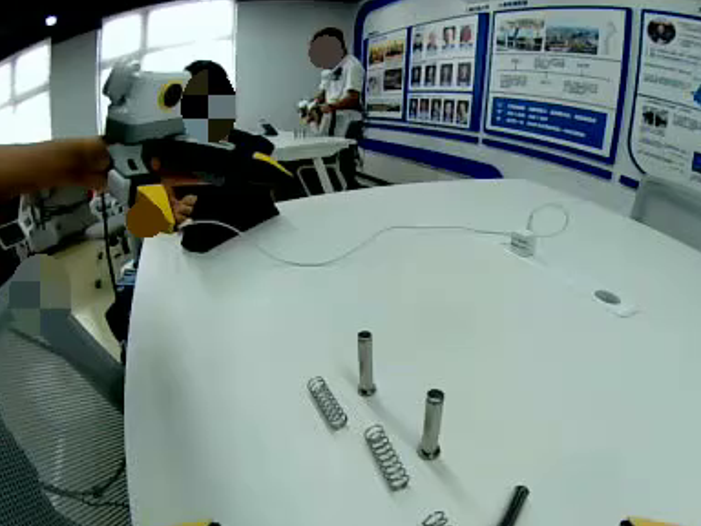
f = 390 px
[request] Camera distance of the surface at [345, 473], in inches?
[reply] 9.3in
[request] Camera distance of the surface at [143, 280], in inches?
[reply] 22.7in
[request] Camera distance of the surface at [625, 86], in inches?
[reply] 66.3in
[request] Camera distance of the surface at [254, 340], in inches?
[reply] 15.6in
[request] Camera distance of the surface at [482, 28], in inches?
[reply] 102.5in
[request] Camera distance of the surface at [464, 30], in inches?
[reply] 109.8in
